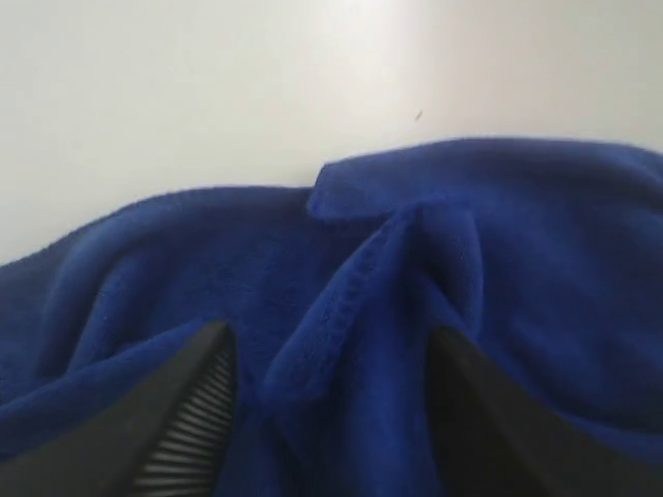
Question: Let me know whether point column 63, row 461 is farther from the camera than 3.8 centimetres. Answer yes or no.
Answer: yes

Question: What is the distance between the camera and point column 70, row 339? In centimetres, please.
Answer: 20.3 centimetres

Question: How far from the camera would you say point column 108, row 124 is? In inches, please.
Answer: 10.6 inches

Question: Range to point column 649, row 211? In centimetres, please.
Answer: 18.1 centimetres

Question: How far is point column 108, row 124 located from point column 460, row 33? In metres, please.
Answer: 0.186 metres

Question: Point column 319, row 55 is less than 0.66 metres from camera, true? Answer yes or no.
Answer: yes

